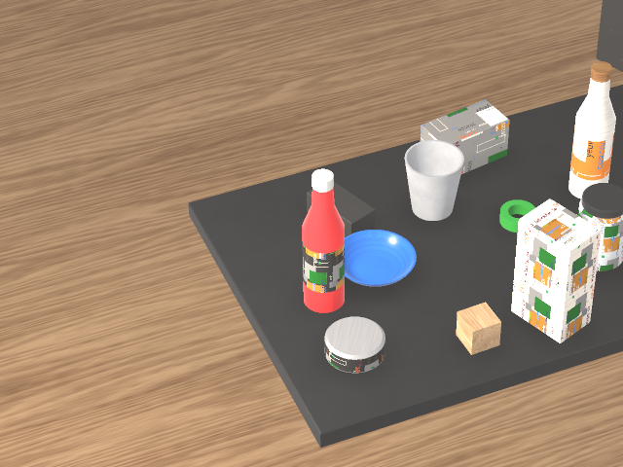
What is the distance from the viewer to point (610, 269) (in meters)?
2.627

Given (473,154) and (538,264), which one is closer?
(538,264)

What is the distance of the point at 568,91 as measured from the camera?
13.207 feet

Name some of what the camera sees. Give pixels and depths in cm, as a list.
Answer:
- bottle [323,248]: 249.4 cm

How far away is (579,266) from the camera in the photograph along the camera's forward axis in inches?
96.27

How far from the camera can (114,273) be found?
3585 millimetres

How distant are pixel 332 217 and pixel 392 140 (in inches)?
56.79

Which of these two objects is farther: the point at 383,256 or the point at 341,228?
the point at 383,256

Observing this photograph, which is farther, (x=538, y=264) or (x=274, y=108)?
(x=274, y=108)

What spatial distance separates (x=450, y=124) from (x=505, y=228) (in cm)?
19.8

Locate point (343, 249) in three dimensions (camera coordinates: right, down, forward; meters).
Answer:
(0.045, 0.023, 2.519)

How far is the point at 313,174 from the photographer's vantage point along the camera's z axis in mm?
2448

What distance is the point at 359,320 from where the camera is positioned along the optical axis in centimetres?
251.2

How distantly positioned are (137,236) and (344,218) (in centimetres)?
107.5

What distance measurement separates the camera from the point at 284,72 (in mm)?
4096

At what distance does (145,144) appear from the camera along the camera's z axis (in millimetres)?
3901

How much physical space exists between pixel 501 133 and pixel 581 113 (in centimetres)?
16.9

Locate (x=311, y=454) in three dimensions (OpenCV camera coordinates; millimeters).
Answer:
(-1, 399, 3212)
